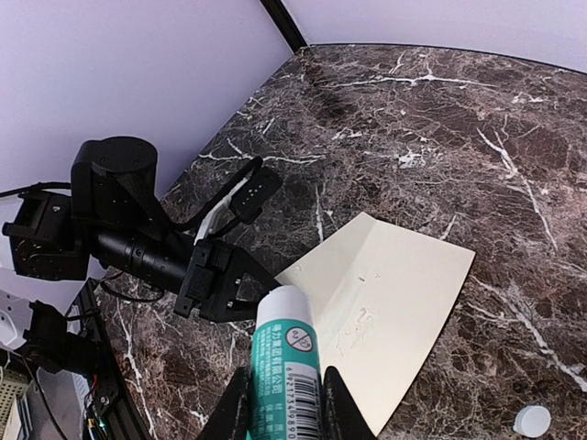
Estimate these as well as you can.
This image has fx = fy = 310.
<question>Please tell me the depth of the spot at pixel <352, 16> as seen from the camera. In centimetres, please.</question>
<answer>51.9 cm</answer>
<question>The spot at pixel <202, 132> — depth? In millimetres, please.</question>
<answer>619 mm</answer>
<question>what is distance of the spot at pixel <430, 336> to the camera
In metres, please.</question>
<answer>0.231 m</answer>
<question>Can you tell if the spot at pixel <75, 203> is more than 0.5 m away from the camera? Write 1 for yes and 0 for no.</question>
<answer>0</answer>
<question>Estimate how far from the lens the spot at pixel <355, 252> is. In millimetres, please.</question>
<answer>312 mm</answer>
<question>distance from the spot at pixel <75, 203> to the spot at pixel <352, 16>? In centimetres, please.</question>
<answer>57.6 cm</answer>
